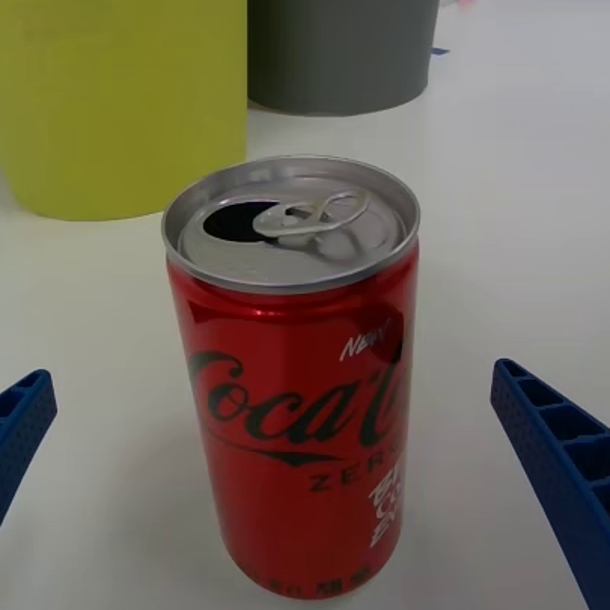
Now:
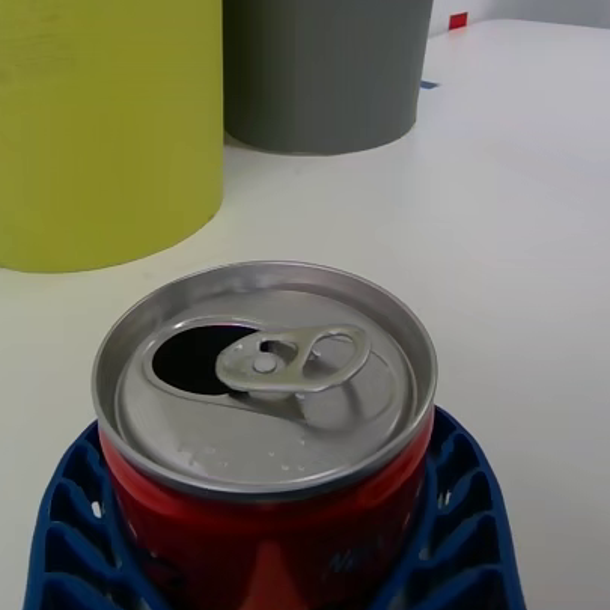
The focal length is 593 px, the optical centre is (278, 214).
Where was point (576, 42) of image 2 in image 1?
[583, 11]
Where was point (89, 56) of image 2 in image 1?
[130, 13]
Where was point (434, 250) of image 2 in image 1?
[446, 197]
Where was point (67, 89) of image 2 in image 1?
[109, 44]
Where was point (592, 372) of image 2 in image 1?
[590, 295]
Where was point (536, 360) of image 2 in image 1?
[540, 286]
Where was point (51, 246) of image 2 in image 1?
[92, 193]
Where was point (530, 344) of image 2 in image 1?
[534, 273]
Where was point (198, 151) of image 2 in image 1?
[225, 106]
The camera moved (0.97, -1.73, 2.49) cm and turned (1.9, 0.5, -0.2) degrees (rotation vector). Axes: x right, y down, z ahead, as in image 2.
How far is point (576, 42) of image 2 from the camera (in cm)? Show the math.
In image 1: (583, 11)
Lens distortion: small
With the camera's turn undone = (583, 11) rotated by (-1.9, -0.5, 0.2) degrees = (574, 35)
Parallax in y = 35 − 42 = -7 px, too small to triangulate
Depth ≈ 66.6 cm
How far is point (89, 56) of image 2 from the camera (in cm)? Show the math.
In image 1: (130, 13)
Lens distortion: small
With the camera's turn undone = (130, 13) rotated by (-1.9, -0.5, 0.2) degrees = (127, 34)
Parallax in x = 127 − 89 = 38 px
Pixels from centre = 127 − 278 = -151 px
Depth = (focal length × move right − pixels from centre × move ahead) ÷ parallax = (593 × 0.97 − (-151) × 2.49) ÷ 38 = (575.21 − (-375.99)) ÷ 38 = 951.2 ÷ 38 = 25.0 cm
